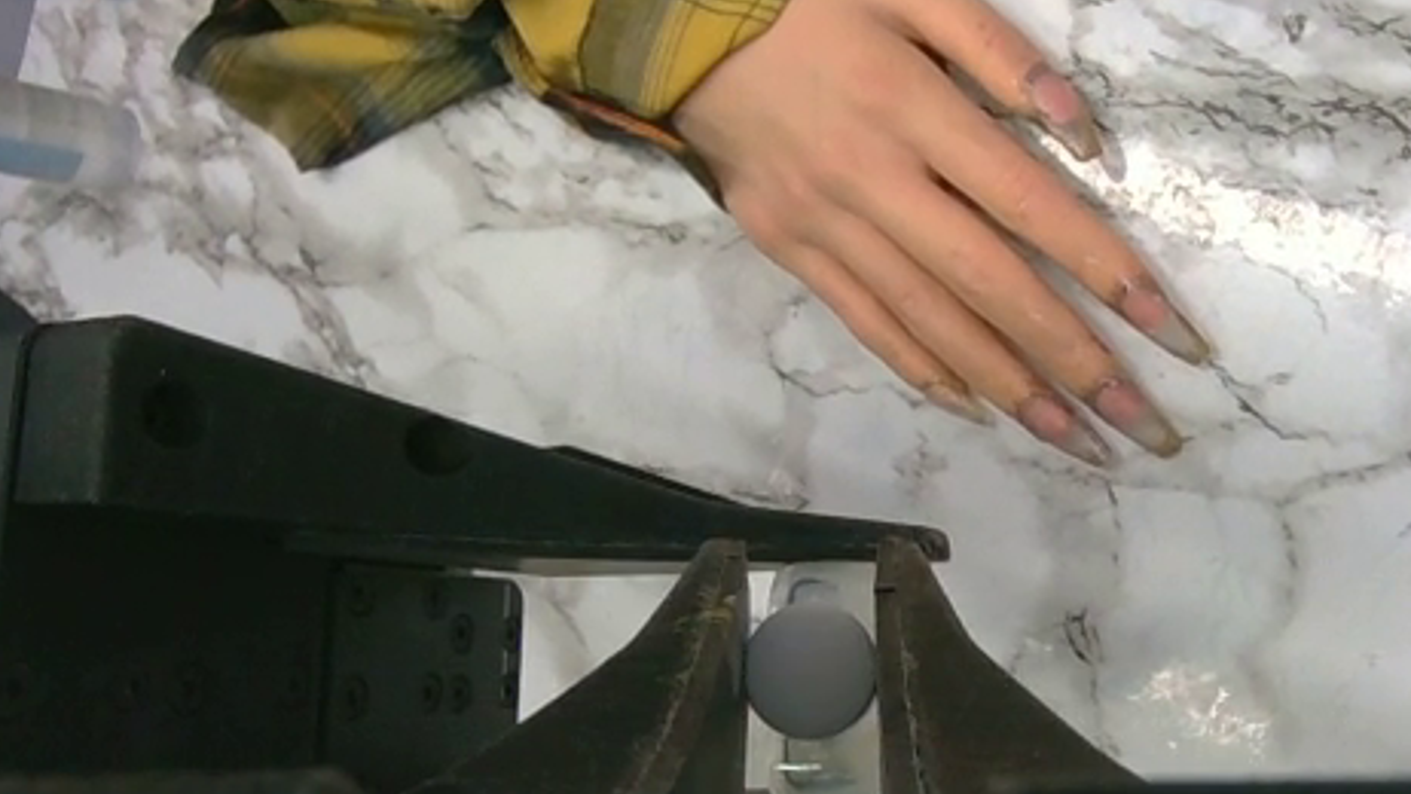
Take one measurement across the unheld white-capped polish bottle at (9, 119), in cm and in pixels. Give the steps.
Actual size ≈ 4.0 cm
Opposite edges: (3, 174), (14, 79)
Apparent size = √((14 − 3)² + (174 − 79)²) = 96 px
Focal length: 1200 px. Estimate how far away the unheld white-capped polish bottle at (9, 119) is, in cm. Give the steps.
Depth = focal length × actual size / apparent size = 1200 × 4.0 / 96 = 50.0 cm
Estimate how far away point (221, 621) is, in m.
0.153
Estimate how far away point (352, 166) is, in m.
0.455
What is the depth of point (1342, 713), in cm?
26.1
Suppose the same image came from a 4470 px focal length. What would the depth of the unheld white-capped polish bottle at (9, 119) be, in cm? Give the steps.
Depth = focal length × actual size / apparent size = 4470 × 4.0 / 96 = 186.2 cm
